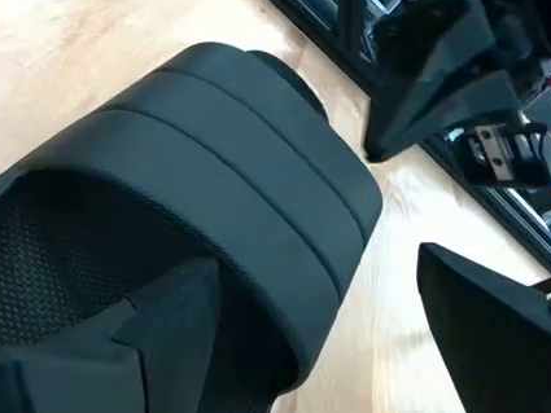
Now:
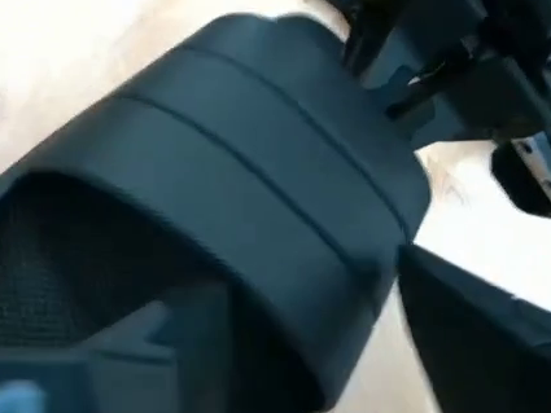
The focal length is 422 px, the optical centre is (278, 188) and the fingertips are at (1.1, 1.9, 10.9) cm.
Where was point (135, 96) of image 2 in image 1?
[130, 108]
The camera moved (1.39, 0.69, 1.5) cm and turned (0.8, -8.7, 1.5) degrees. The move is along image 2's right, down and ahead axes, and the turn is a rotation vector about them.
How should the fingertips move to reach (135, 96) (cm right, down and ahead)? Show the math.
In image 1: (130, 108)
Lens distortion: small
Corrected for the turn = (130, 108) rotated by (-0.8, 8.7, -1.5) degrees = (197, 120)
Parallax in x = 197 - 135 = 62 px
Pixels from centre = 197 - 278 = -81 px
Depth = (focal length * move right - pixels from centre * move ahead) / parallax = (422 * 1.39 - (-81) * 1.5) / 62 = (586.58 - (-121.5)) / 62 = 708.08 / 62 = 11.4 cm
Right of the camera = (x - centre x) * depth / focal length = (135 - 278) * 11.4 / 422 = -3.9 cm
Down from the camera = (y - centre y) * depth / focal length = (96 - 188) * 11.4 / 422 = -2.5 cm
Offset = (right, down, depth) - fingertips = (-3.9, -2.5, 11.4) - (1.1, 1.9, 10.9) = (-5.0, -4.4, 0.5) cm
Between the fingers? no
